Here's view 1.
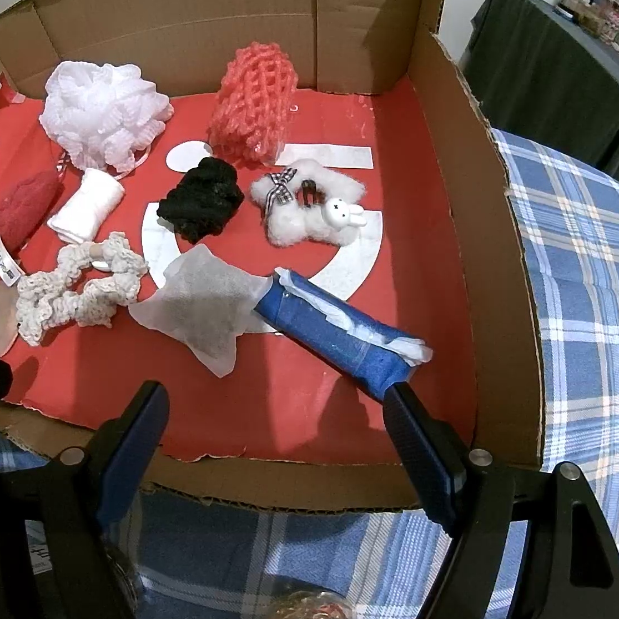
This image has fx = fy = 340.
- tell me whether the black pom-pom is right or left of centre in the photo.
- Left.
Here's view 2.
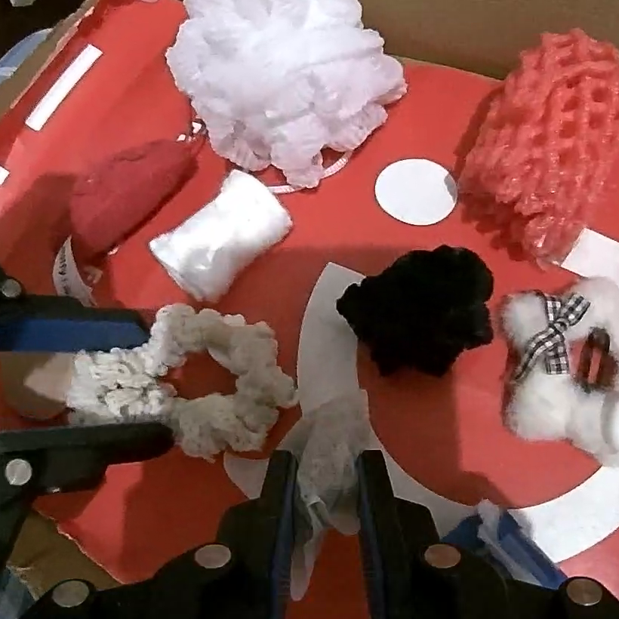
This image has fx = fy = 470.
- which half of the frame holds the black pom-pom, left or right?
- Right.
